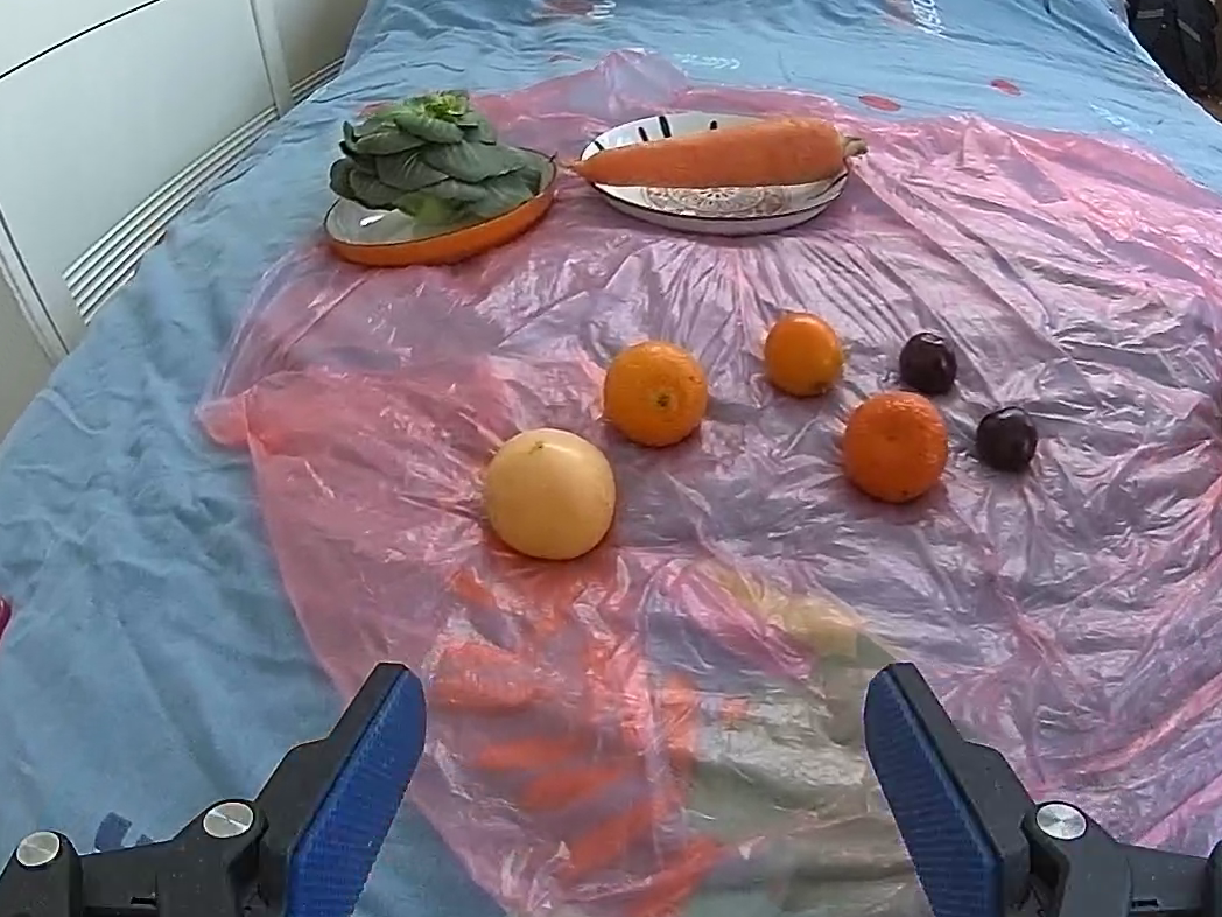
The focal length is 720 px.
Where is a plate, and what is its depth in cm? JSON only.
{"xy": [702, 211], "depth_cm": 43.4}
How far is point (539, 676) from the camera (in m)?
0.230
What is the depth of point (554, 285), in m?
0.381
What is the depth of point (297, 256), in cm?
42.9
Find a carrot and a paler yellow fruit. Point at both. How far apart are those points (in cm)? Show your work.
Carrot: at (760, 153), depth ≈ 43.7 cm
Paler yellow fruit: at (547, 480), depth ≈ 26.0 cm
Difference in the image plane ≈ 24.8 cm
Depth difference = 43.7 - 26.0 = 17.7 cm
Straight-line distance = √(difference in the image plane² + depth difference²) = √(24.8² + 17.7²) = 30.5 cm
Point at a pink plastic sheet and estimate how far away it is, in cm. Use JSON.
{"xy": [644, 764], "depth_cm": 21.0}
